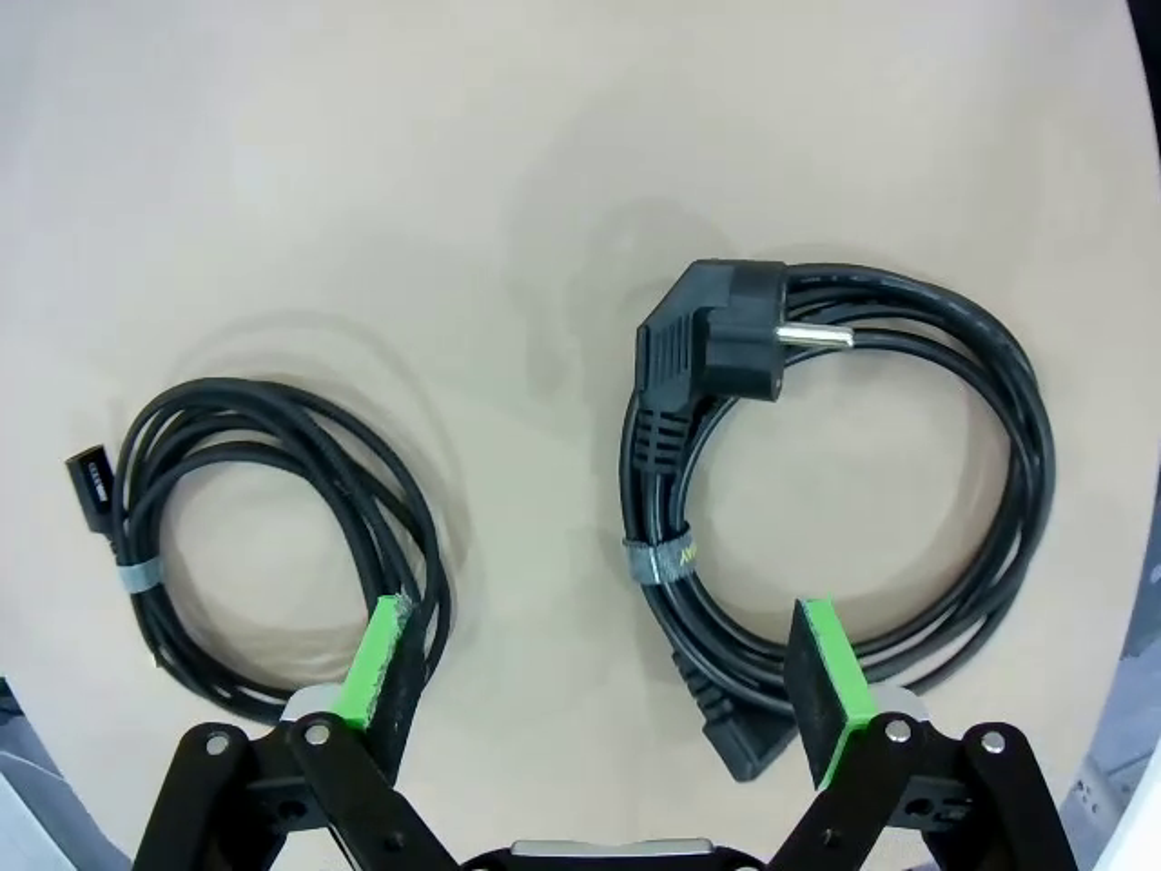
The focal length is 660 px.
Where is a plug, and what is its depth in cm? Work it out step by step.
Position in the image: (715, 340)
Opposite edges: (724, 259), (750, 398)
Size in the image = √((750 − 724)² + (398 − 259)²) = 141 px
Actual size ≈ 3.5 cm
Depth = focal length × actual size ÷ size in the image = 660 × 3.5 ÷ 141 = 16.4 cm
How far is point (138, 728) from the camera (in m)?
0.259
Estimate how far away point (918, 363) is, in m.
0.188
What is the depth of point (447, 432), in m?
0.202
